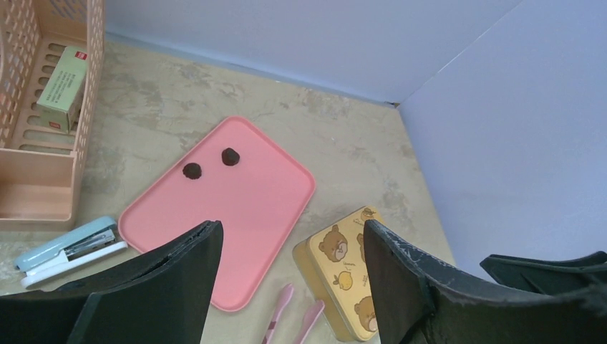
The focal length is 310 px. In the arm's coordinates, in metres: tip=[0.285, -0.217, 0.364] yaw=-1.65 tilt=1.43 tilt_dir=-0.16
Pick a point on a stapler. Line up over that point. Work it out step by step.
Stapler: at (87, 244)
Going straight down, the gripper lands at: (172, 319)
Offset right in the picture ≈ -0.121 m
Offset up in the picture ≈ 0.073 m
Picture right, in the arm's axes = (cos(yaw), sin(yaw)) = (cos(-1.65), sin(-1.65)) = (-0.079, -0.997)
Picture up, in the arm's axes = (-sin(yaw), cos(yaw)) = (0.997, -0.079)
Move = offset right × picture right + offset up × picture up = -0.121 × (-0.079, -0.997) + 0.073 × (0.997, -0.079) = (0.082, 0.115) m
New position = tip + move = (0.285, -0.217) + (0.082, 0.115) = (0.367, -0.102) m
Distance to move = √(0.082² + 0.115²) = 0.141 m
Lined up already (within 0.02 m)? 0.141 ≥ 0.02, so no
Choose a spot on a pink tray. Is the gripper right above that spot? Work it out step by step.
Pink tray: at (251, 195)
Going straight down, the gripper lands at: (172, 319)
Offset right in the picture ≈ 0.086 m
Offset up in the picture ≈ 0.208 m
Picture right, in the arm's axes = (cos(yaw), sin(yaw)) = (cos(-1.65), sin(-1.65)) = (-0.079, -0.997)
Picture up, in the arm's axes = (-sin(yaw), cos(yaw)) = (0.997, -0.079)
Move = offset right × picture right + offset up × picture up = 0.086 × (-0.079, -0.997) + 0.208 × (0.997, -0.079) = (0.201, -0.102) m
New position = tip + move = (0.285, -0.217) + (0.201, -0.102) = (0.486, -0.319) m
Distance to move = √(0.201² + (-0.102)²) = 0.225 m
Lined up (within 0.02 m)? 0.225 ≥ 0.02, so no
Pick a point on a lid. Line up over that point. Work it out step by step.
Lid: at (336, 245)
Going straight down, the gripper lands at: (172, 319)
Offset right in the picture ≈ 0.228 m
Offset up in the picture ≈ 0.125 m
Picture right, in the arm's axes = (cos(yaw), sin(yaw)) = (cos(-1.65), sin(-1.65)) = (-0.079, -0.997)
Picture up, in the arm's axes = (-sin(yaw), cos(yaw)) = (0.997, -0.079)
Move = offset right × picture right + offset up × picture up = 0.228 × (-0.079, -0.997) + 0.125 × (0.997, -0.079) = (0.107, -0.237) m
New position = tip + move = (0.285, -0.217) + (0.107, -0.237) = (0.392, -0.454) m
Distance to move = √(0.107² + (-0.237)²) = 0.260 m
Lined up already (within 0.02 m)? 0.260 ≥ 0.02, so no
